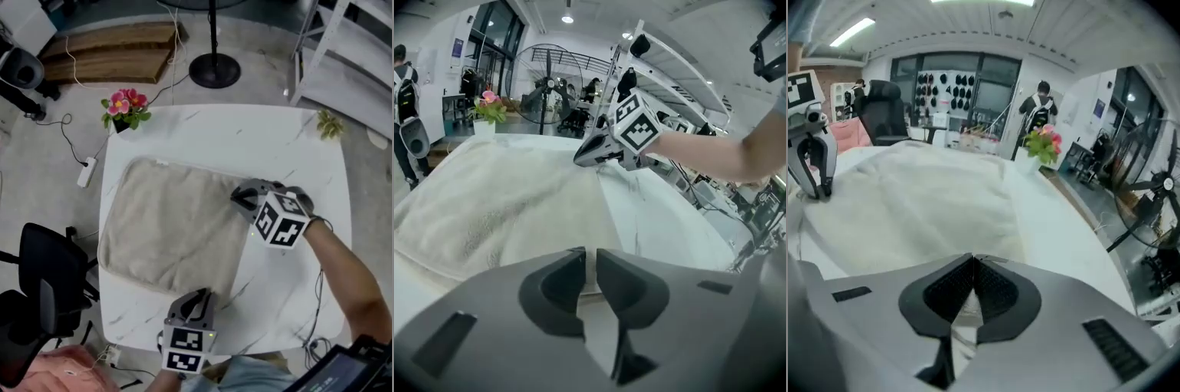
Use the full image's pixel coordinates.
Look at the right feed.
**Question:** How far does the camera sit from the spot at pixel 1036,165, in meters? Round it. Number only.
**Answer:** 0.3

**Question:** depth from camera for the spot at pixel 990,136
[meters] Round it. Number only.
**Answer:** 2.7

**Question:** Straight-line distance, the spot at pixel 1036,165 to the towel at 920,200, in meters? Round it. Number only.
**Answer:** 0.3

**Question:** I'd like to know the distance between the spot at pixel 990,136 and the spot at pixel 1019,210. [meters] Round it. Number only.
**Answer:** 2.9

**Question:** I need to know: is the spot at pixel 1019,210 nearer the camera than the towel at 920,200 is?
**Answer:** No

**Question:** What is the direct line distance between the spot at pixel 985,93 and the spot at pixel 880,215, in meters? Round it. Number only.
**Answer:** 3.3

